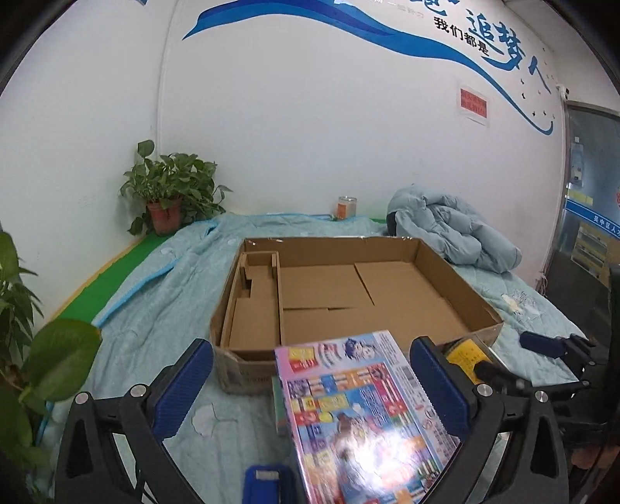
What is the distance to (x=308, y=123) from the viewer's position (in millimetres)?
906

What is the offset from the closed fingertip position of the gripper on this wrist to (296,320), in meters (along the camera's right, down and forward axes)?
(-0.023, 0.053, 0.275)

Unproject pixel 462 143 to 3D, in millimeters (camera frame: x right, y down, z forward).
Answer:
(850, -704, 1001)

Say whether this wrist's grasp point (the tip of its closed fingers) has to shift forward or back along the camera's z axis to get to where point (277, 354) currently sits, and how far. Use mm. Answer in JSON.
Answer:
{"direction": "forward", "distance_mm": 87}

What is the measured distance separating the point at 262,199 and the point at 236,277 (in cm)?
71.2

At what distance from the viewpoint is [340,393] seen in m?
0.183

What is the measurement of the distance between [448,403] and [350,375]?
13.9cm

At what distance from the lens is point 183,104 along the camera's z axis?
2.506ft

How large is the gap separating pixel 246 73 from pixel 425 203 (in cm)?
91.3

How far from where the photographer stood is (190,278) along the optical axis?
20.41 inches

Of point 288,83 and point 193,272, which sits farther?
point 288,83

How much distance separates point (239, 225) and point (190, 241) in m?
0.248

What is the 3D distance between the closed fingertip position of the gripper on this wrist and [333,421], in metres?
0.092

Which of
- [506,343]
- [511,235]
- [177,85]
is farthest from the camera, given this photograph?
[511,235]

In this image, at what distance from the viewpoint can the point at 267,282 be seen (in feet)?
1.471

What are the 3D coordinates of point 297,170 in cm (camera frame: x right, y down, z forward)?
(-5.9, -43.8, 99.5)

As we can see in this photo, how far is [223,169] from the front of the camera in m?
0.942

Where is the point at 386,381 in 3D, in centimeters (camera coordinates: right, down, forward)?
(6.9, 10.1, 19.3)

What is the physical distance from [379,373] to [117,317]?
1.443 feet

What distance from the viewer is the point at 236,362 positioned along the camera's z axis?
0.811 feet

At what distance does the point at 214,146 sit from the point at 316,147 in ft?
1.495

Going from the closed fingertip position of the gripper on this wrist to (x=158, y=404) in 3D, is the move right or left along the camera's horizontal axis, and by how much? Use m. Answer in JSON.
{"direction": "left", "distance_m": 0.051}

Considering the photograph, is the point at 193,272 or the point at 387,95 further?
the point at 387,95

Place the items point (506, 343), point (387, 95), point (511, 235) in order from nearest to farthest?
point (506, 343), point (387, 95), point (511, 235)

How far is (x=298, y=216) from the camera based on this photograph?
0.963m

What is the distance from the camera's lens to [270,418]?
0.809ft
